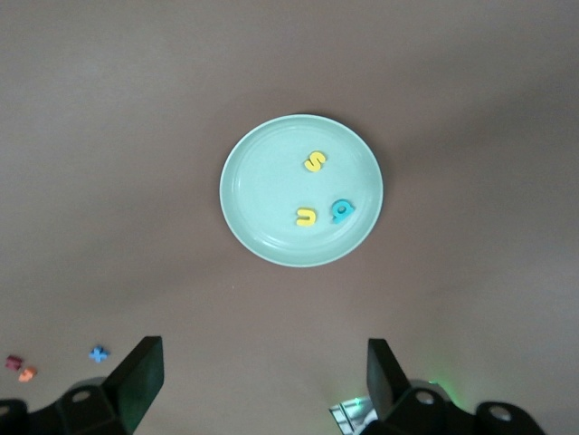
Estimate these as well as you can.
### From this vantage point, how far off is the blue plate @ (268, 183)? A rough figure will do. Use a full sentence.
The blue plate is at a depth of 17 inches.

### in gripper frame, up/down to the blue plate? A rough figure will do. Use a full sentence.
To bring the jaws onto the blue plate vertically in the wrist view, the gripper should travel 3 inches up.

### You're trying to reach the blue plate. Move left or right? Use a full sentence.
In the photo, the blue plate is found to the left of the gripper.

